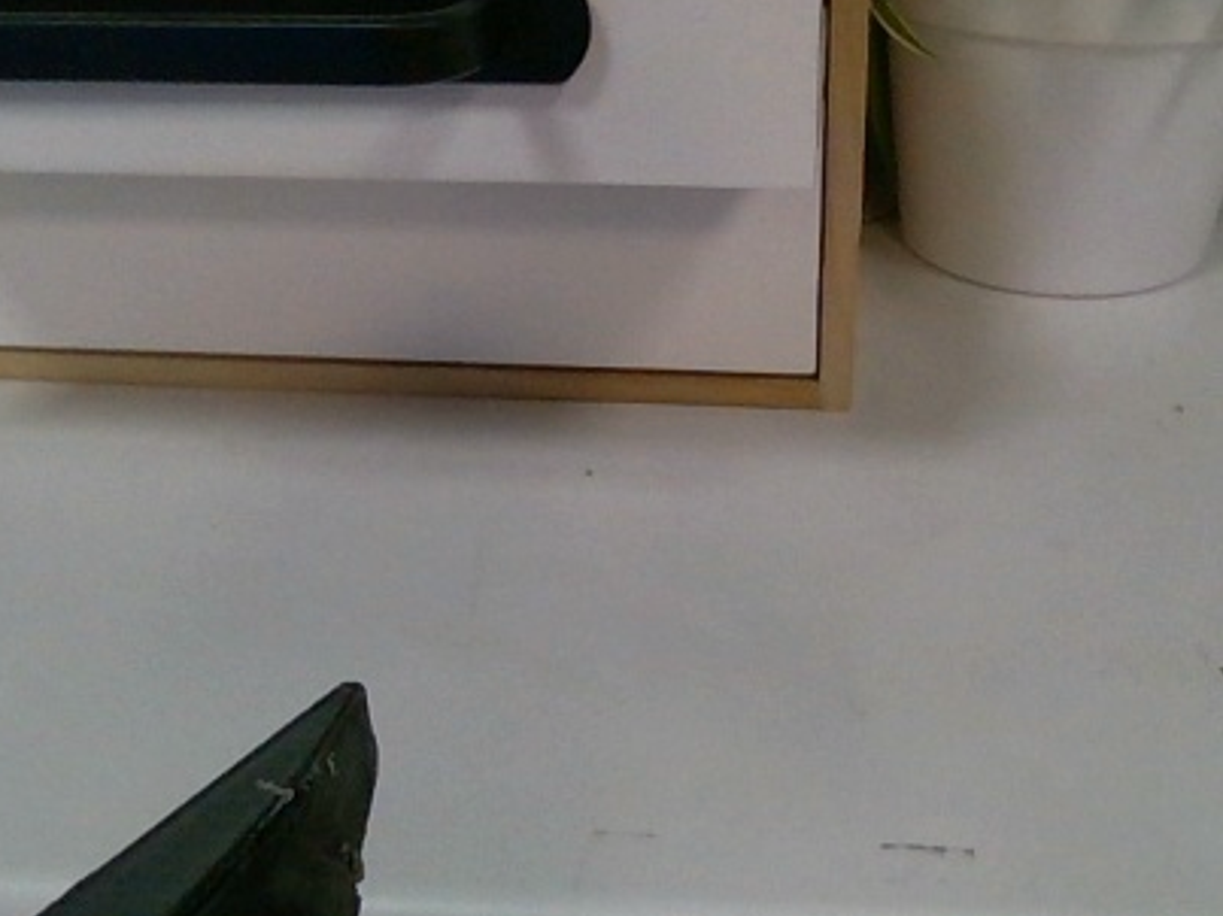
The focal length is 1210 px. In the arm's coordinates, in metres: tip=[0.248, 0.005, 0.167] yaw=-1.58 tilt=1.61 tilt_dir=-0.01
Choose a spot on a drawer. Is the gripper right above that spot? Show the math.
Drawer: pixel (653, 98)
Spot straight below the gripper: below the image
Error right in the image ≈ -0.032 m
Error up in the image ≈ 0.221 m
Image right, in the arm's axes = (cos(yaw), sin(yaw)) = (cos(-1.58), sin(-1.58)) = (-0.009, -1.000)
Image up, in the arm's axes = (-sin(yaw), cos(yaw)) = (1.000, -0.009)
Move = error right × image right + error up × image up = -0.032 × (-0.009, -1.000) + 0.221 × (1.000, -0.009) = (0.221, 0.030) m
Goal = tip + move = (0.248, 0.005) + (0.221, 0.030) = (0.469, 0.035) m
Length of the move = √(0.221² + 0.030²) = 0.223 m
Lined up (within 0.02 m)? 0.223 ≥ 0.02, so no
